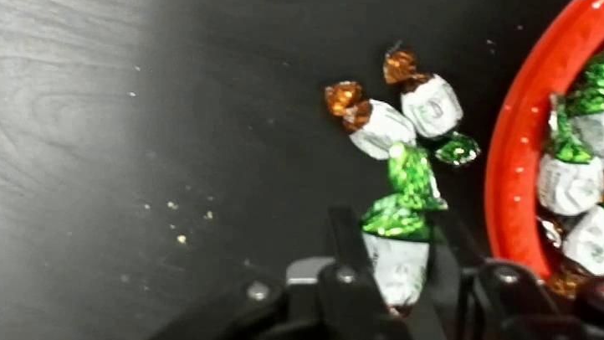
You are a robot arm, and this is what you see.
Query: Quick one: depth of the black table at <13, 87>? A rough figure will do.
Result: Close to 0.24 metres.
Query: How far apart, point to point, are the red bowl at <519, 121> and pixel <345, 227>? A rough figure will do.
Result: Roughly 0.09 metres in a straight line.
Query: i need the depth for the red bowl at <519, 121>
A rough figure will do.
Result: Close to 0.21 metres.
